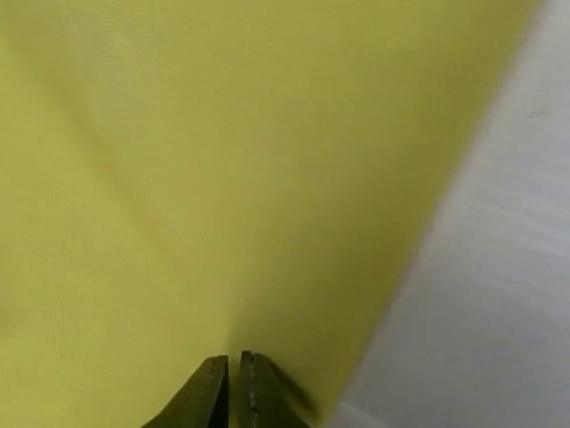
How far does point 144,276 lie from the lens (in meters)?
0.16

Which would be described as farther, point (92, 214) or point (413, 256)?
point (92, 214)

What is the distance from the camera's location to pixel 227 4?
146 mm

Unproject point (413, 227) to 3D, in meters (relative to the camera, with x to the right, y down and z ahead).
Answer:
(0.025, 0.003, 0.133)

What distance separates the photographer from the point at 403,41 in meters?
0.13

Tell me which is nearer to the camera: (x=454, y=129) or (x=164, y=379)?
(x=454, y=129)

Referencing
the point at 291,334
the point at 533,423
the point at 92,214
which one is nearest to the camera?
the point at 533,423

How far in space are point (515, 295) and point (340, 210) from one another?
0.124 feet

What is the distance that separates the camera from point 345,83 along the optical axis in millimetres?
136

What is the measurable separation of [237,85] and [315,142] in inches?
0.86

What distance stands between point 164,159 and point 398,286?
6.1cm

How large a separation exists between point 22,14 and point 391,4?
9.4cm

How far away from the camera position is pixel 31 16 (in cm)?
16.8

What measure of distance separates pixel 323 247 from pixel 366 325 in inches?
0.72

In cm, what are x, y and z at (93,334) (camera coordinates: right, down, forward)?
(-5.0, 3.1, 16.9)

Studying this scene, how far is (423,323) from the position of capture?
13.1 cm

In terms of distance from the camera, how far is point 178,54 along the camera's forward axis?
0.497 ft

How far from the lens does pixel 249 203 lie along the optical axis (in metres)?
0.15

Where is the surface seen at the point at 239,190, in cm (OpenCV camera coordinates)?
(-1.0, -0.5, 14.7)

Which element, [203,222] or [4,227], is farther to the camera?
[4,227]

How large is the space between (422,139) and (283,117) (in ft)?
0.10

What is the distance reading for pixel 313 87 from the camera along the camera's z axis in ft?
0.46

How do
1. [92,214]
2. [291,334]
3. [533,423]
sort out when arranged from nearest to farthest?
[533,423], [291,334], [92,214]
